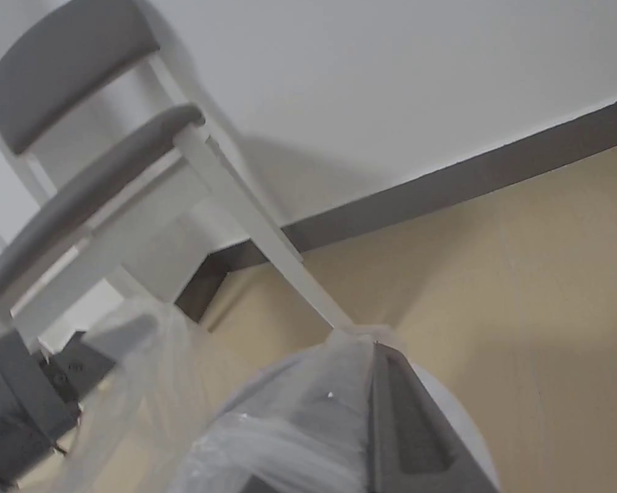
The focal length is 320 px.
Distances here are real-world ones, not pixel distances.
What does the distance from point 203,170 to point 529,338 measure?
44.2 cm

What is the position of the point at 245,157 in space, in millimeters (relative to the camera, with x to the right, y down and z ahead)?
(-148, -199, 705)

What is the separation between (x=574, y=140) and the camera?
0.445m

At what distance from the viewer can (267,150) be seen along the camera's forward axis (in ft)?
2.210

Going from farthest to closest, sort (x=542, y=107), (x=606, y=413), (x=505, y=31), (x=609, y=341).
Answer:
(x=542, y=107) → (x=505, y=31) → (x=609, y=341) → (x=606, y=413)

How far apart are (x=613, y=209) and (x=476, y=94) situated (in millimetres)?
312

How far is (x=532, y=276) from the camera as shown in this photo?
0.403 m

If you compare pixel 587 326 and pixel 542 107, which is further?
pixel 542 107

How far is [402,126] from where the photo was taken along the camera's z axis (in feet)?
1.792

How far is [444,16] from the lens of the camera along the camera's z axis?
0.389 metres

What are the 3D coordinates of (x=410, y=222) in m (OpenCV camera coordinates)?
(0.227, -0.049, 0.681)

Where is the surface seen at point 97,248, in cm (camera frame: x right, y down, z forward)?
(-22.7, 0.9, 31.6)

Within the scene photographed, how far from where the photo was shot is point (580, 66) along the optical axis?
35.8 centimetres

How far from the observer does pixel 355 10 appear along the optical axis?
42.5cm

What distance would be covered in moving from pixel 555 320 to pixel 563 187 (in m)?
0.289

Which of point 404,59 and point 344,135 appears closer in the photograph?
point 404,59

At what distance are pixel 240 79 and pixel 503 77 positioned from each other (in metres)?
0.503

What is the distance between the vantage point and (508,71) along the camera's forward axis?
41.2 cm

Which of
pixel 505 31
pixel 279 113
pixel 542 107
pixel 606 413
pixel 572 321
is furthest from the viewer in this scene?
pixel 279 113

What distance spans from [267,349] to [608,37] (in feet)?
2.866

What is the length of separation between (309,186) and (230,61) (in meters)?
0.314

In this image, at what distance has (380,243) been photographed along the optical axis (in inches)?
27.31

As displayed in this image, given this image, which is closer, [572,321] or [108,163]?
[108,163]
